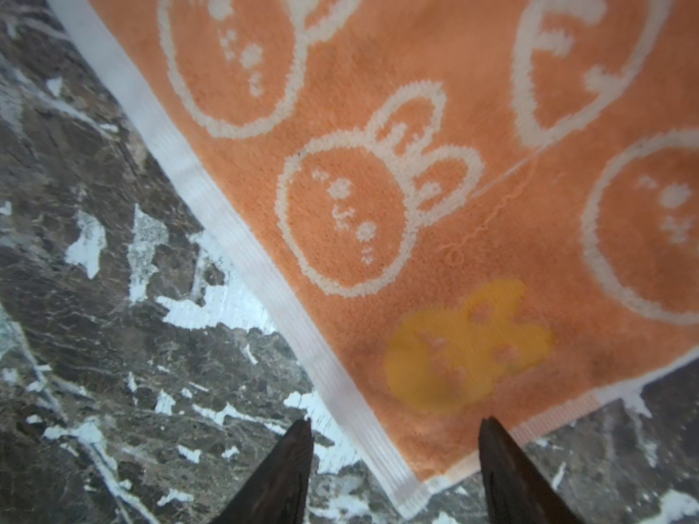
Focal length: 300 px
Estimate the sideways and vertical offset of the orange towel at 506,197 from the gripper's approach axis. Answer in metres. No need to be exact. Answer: right by 0.04 metres; up by 0.06 metres
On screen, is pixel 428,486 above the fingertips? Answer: no
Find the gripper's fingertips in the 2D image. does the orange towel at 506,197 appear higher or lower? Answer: higher
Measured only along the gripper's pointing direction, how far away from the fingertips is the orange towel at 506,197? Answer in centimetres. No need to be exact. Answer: 3 centimetres
